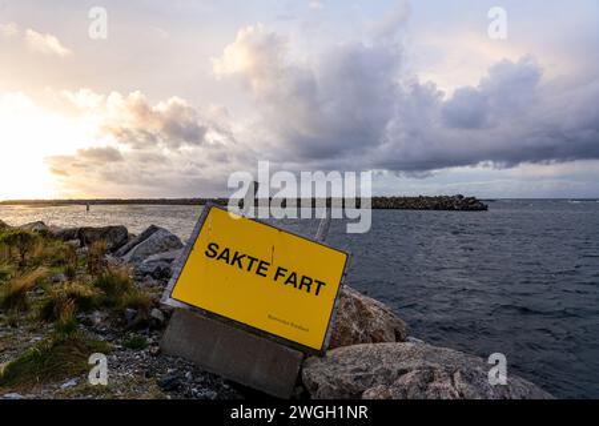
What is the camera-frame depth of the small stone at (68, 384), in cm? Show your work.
Opposite edges: (59, 386), (79, 380)
True size parallel to the image plane ≈ 26.9 cm
Apparent size = sqrt((79 - 59)^2 + (386 - 380)^2) = 21 px
Focal length ≈ 380 px
Depth = focal length * true size / apparent size = 380 * 26.9 / 21 = 486.8 cm
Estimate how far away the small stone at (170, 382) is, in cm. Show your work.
Opposite edges: (158, 382), (180, 382)
True size parallel to the image plane ≈ 29.1 cm
Apparent size = 180 - 158 = 22 px
Depth = focal length * true size / apparent size = 380 * 29.1 / 22 = 502.6 cm
